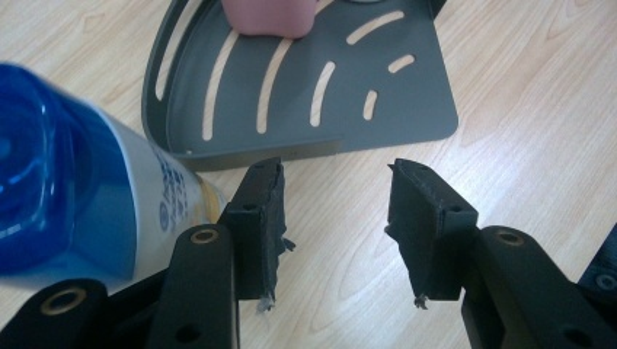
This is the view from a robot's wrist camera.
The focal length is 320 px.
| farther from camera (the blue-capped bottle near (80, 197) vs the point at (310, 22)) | point at (310, 22) |
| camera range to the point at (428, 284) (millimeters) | 80 |
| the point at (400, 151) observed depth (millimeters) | 240 |
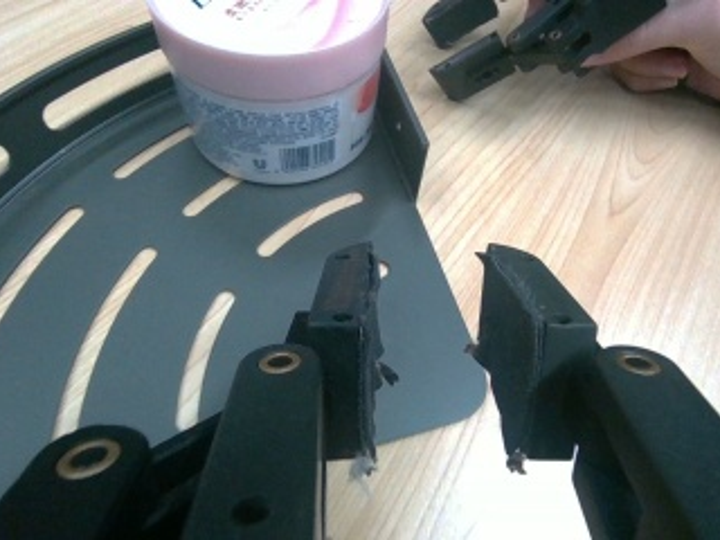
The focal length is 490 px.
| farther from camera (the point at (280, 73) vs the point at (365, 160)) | point at (365, 160) |
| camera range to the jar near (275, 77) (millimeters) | 179 |
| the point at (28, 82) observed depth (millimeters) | 202 |
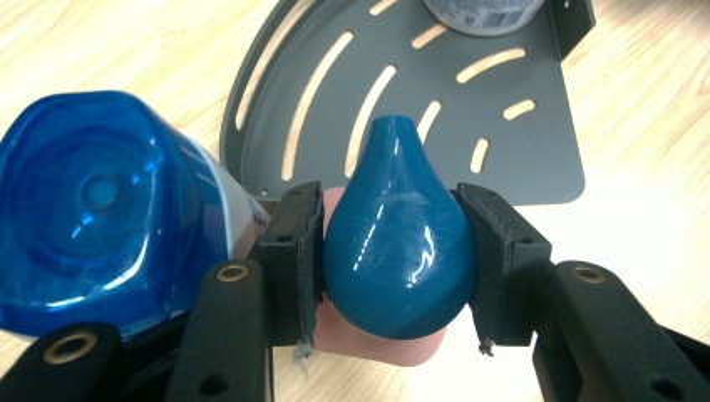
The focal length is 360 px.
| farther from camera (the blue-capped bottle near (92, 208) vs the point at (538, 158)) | point at (538, 158) |
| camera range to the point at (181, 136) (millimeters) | 71 |
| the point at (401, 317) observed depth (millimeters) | 86 |
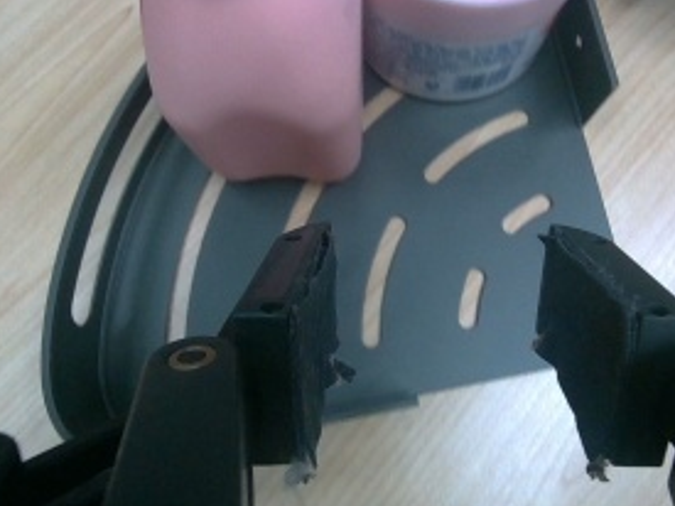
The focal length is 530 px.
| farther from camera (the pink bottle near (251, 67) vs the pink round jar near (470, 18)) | pink round jar |
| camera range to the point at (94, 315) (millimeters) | 224 |
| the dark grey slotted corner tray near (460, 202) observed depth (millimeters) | 230 |
